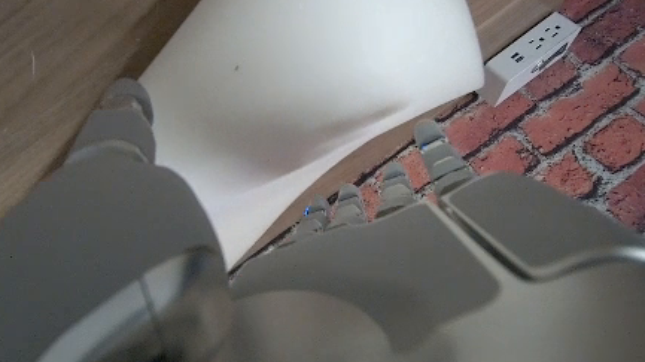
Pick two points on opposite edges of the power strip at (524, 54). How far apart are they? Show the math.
True span: about 5.8 cm
Edges: (515, 42), (538, 73)
Span in the image = sqrt((538 - 515)^2 + (73 - 42)^2) = 39 px
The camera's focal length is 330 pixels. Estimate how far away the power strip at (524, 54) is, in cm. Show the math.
Distance from the camera = focal length * true span / span in the image = 330 * 5.8 / 39 = 49.1 cm
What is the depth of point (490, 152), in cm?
53.8
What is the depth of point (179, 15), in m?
0.207
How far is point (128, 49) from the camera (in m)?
0.205
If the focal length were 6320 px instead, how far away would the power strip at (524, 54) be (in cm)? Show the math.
Distance from the camera = focal length * true span / span in the image = 6320 * 5.8 / 39 = 939.9 cm
